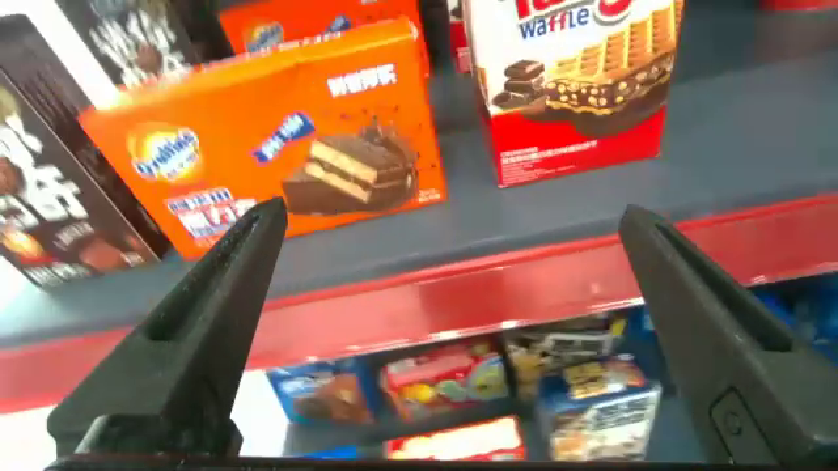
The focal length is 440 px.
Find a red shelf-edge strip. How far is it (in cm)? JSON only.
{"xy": [434, 298], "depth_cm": 22.4}
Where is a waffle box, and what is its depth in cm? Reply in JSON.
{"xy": [575, 79], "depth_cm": 22.1}
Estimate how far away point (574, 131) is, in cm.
24.0
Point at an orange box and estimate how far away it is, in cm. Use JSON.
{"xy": [301, 144], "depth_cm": 23.1}
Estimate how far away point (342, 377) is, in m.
0.539
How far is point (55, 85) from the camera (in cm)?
22.2
